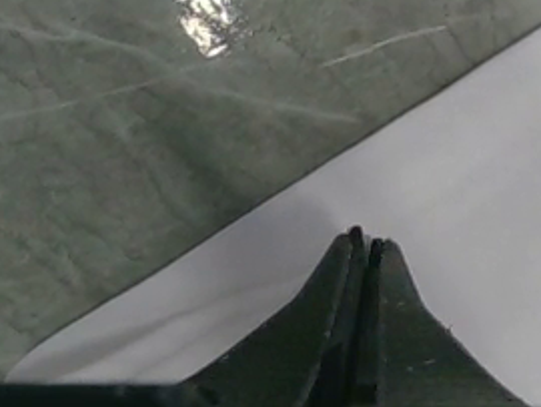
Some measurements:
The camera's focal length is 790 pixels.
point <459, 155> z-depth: 191 mm
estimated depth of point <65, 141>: 173 mm
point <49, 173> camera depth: 174 mm
